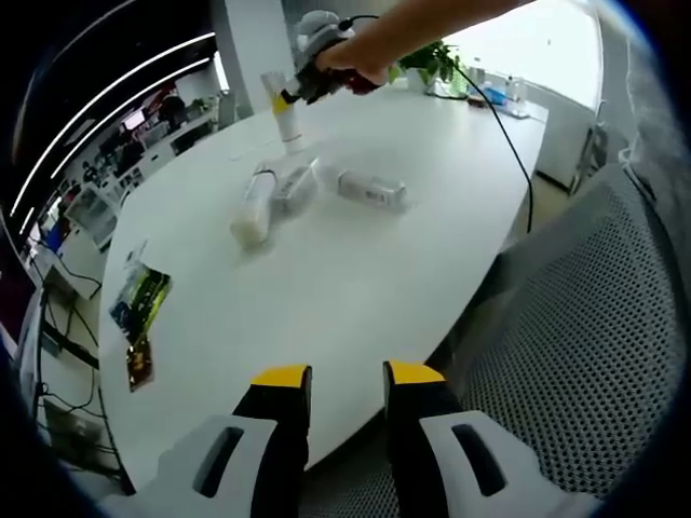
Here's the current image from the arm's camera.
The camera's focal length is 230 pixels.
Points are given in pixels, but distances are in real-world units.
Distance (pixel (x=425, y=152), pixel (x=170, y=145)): 2.292 meters
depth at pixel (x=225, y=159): 0.509 meters
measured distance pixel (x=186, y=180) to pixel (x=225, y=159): 0.125 meters
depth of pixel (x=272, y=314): 0.198 meters
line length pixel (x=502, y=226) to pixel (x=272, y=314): 0.274 meters
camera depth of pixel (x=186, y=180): 0.478 meters
